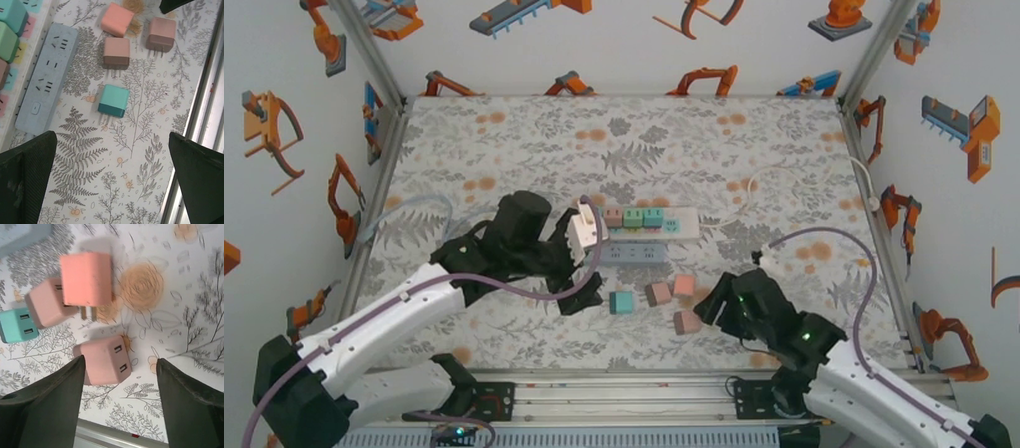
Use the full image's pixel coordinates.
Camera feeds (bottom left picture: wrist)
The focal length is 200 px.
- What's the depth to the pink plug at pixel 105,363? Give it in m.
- 0.169 metres
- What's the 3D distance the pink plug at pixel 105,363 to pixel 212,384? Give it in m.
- 0.087 metres
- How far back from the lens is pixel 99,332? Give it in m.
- 0.200 metres
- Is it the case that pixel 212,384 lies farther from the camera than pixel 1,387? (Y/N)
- N
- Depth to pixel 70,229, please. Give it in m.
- 0.188 metres
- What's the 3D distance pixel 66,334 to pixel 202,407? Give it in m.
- 0.187 metres
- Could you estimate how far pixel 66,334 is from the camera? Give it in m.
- 0.228 metres
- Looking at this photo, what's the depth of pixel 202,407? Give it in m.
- 0.061 metres
